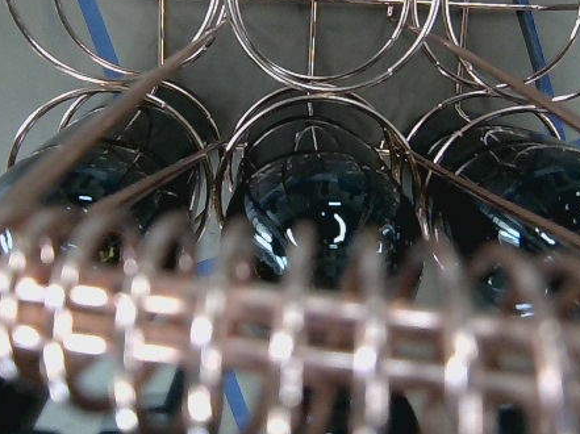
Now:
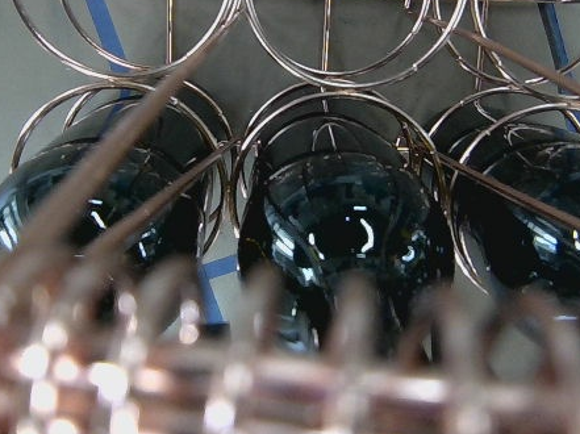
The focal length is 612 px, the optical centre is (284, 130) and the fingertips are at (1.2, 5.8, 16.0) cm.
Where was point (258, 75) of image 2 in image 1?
[247, 81]
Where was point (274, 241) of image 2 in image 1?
[252, 235]
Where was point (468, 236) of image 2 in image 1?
[442, 233]
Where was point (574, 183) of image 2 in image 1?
[536, 180]
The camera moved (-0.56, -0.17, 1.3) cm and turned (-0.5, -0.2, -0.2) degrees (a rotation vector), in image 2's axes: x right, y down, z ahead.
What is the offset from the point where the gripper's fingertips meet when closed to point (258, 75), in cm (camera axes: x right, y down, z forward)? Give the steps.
Match in image 1: (247, 81)
Lens distortion: small
Corrected for the turn = (247, 81) rotated by (0.5, 0.2, 0.2) degrees = (249, 76)
Parallax in x = 249 - 258 = -9 px, too small to triangulate
Depth by eye ≈ 34.9 cm
Right of the camera = (x - centre x) · depth / focal length = (258 - 284) · 34.9 / 612 = -1.5 cm
Down from the camera = (y - centre y) · depth / focal length = (75 - 130) · 34.9 / 612 = -3.1 cm
From the fingertips = (right, down, depth) - fingertips = (-1.5, -3.1, 34.9) - (1.2, 5.8, 16.0) = (-2.7, -8.9, 18.9) cm
Would the fingertips close on that exact spot? no
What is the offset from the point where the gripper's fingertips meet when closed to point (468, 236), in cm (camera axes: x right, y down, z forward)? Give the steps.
Match in image 1: (442, 233)
Lens distortion: small
Corrected for the turn = (442, 233) rotated by (0.5, 0.2, 0.2) degrees = (444, 228)
Parallax in x = 444 - 468 = -24 px
Pixels from centre = 444 - 284 = 160 px
Depth = (focal length · move right - pixels from centre · move ahead) / parallax = (612 · (-0.56) - 160 · 1.3) / (-24) = (-342.72 - 208) / (-24) = -550.72 / (-24) = 22.9 cm
Right of the camera = (x - centre x) · depth / focal length = (468 - 284) · 22.9 / 612 = 6.9 cm
Down from the camera = (y - centre y) · depth / focal length = (236 - 130) · 22.9 / 612 = 4.0 cm
From the fingertips = (right, down, depth) - fingertips = (6.9, 4.0, 22.9) - (1.2, 5.8, 16.0) = (5.7, -1.8, 6.9) cm
Would the fingertips close on that exact spot? no
